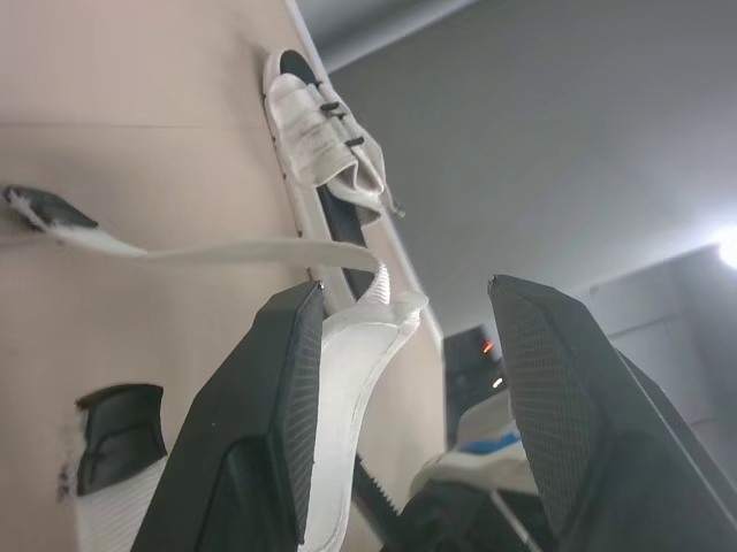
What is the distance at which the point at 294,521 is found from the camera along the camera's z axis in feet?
0.23

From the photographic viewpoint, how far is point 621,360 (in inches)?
2.60

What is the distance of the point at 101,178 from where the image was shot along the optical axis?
17.9cm

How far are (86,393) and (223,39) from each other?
328 mm

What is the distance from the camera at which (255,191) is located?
12.30 inches

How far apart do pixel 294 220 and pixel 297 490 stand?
0.940 ft

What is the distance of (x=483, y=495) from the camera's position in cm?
16.6

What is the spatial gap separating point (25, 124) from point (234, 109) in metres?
0.19

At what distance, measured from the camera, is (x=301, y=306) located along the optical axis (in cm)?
8.3

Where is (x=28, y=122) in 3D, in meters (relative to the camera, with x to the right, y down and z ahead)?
(-0.120, -0.052, 0.157)

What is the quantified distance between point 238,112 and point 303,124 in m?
0.05

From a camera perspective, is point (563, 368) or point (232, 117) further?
point (232, 117)

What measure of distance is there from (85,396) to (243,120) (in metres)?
0.26

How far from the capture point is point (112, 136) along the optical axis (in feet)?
0.64

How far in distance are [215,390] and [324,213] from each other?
0.28 m

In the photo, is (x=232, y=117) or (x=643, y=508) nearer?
(x=643, y=508)

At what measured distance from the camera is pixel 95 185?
0.17 metres

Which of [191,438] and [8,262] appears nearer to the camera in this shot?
[191,438]

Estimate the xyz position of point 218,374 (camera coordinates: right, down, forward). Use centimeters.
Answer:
(-2.3, 1.6, 6.9)

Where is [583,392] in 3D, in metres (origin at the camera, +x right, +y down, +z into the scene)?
(0.030, 0.017, 0.063)

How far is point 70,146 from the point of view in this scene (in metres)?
0.17

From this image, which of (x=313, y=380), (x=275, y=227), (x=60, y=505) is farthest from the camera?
(x=275, y=227)

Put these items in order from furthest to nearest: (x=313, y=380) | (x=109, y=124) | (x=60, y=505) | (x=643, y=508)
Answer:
(x=109, y=124), (x=60, y=505), (x=313, y=380), (x=643, y=508)
